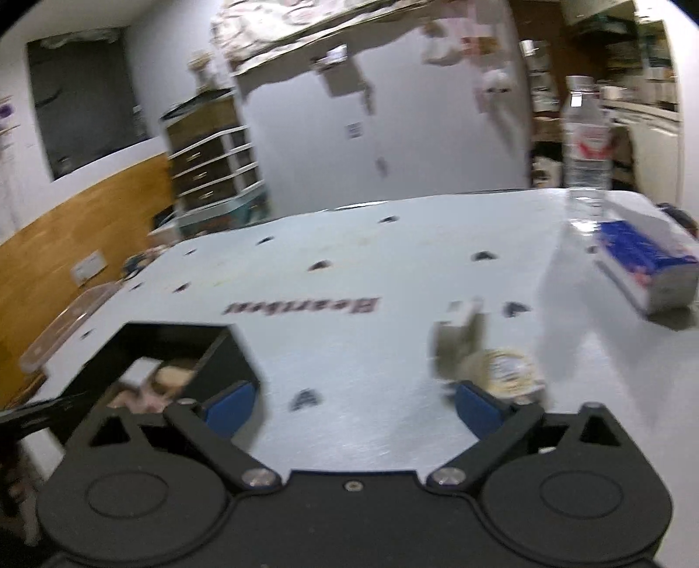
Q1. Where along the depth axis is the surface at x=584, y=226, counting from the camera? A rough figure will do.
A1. The surface at x=584, y=226 sits about 15in away.

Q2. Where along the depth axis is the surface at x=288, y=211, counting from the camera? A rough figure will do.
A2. The surface at x=288, y=211 sits about 57in away.

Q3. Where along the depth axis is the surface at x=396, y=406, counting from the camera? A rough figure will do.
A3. The surface at x=396, y=406 sits about 9in away.

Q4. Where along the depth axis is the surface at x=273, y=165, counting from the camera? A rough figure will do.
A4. The surface at x=273, y=165 sits about 53in away.

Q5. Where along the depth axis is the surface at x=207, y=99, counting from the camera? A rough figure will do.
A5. The surface at x=207, y=99 sits about 41in away.

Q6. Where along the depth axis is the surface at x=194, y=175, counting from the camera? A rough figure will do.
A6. The surface at x=194, y=175 sits about 48in away.

